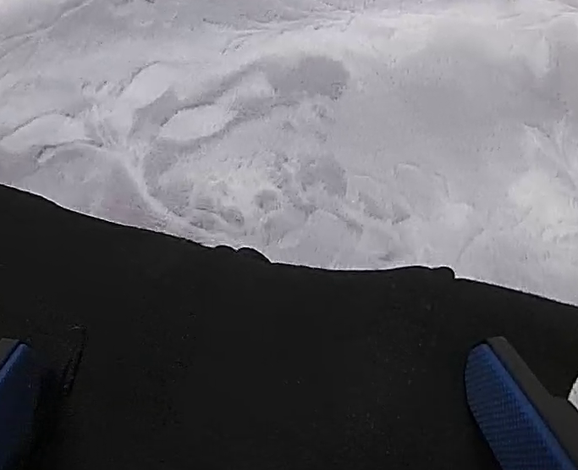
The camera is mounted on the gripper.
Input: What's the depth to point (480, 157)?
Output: 18.6 cm.
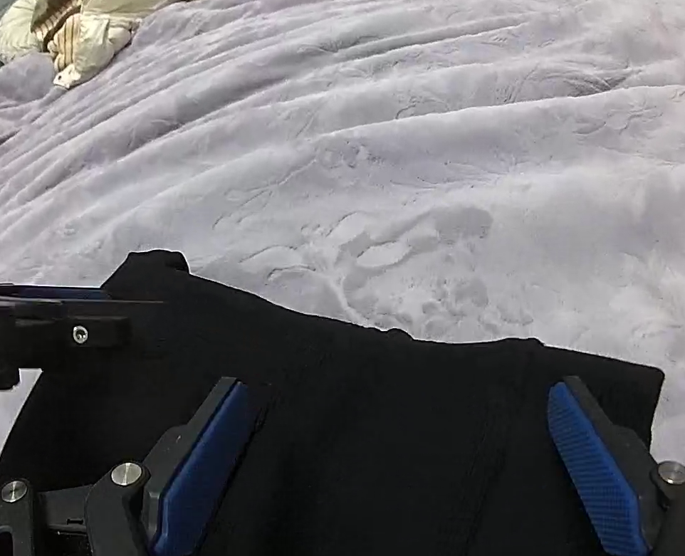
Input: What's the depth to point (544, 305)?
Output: 19.3 cm.
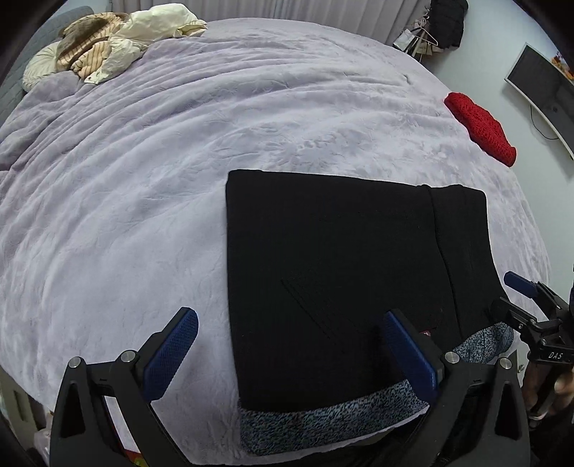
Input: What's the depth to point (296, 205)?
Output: 16.1 cm.
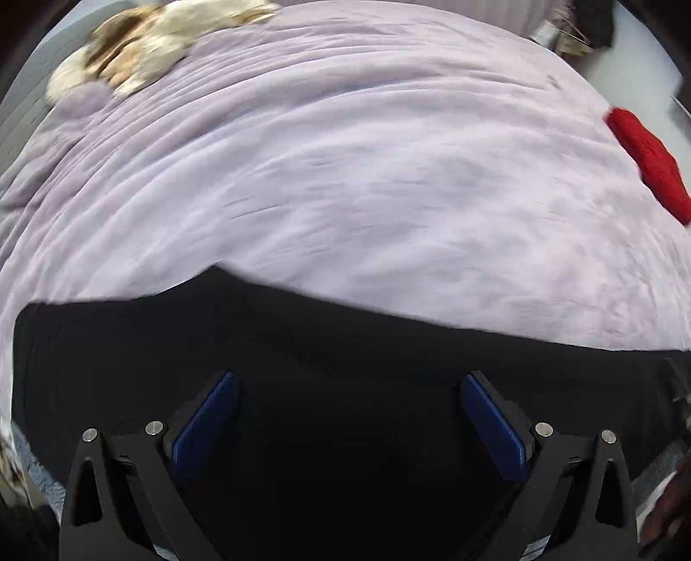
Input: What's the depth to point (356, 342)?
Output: 12.2 cm.
